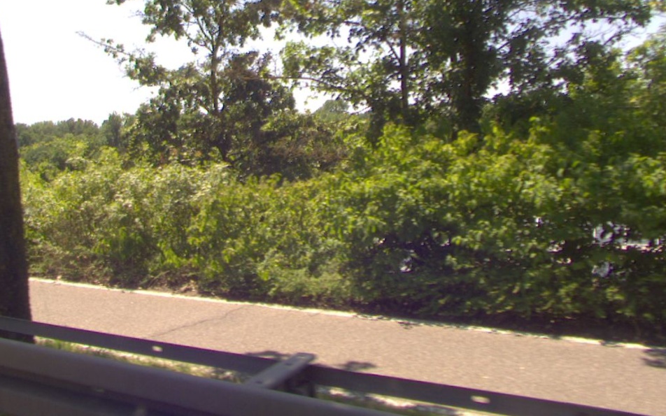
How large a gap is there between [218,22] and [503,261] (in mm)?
11909

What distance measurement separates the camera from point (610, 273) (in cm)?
635

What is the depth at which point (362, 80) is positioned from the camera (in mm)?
9418

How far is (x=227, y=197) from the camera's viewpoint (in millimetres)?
7115

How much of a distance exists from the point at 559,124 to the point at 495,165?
108 centimetres

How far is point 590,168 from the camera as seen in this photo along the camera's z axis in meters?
5.68

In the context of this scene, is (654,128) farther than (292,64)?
No

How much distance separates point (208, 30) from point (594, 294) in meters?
11.2

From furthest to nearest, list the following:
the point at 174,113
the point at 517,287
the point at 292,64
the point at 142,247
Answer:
the point at 174,113, the point at 292,64, the point at 142,247, the point at 517,287

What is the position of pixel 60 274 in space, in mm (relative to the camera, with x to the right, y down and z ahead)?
(-3311, 789, 8058)

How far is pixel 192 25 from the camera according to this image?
570 inches

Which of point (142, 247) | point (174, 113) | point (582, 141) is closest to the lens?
point (582, 141)

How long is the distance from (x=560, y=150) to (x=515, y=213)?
640mm

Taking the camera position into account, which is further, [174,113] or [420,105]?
[174,113]

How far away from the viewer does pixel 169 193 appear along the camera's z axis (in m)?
8.45

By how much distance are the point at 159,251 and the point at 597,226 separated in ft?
15.1

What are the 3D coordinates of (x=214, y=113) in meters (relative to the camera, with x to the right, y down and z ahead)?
(-2.73, -2.08, 15.45)

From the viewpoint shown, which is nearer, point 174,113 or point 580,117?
point 580,117

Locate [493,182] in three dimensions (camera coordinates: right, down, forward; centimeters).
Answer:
(133, -21, 601)

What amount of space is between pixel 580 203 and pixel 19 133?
14.0ft

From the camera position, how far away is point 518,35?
28.0ft

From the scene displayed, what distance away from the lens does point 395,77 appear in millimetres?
8526

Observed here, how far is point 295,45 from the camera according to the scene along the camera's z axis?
982 centimetres
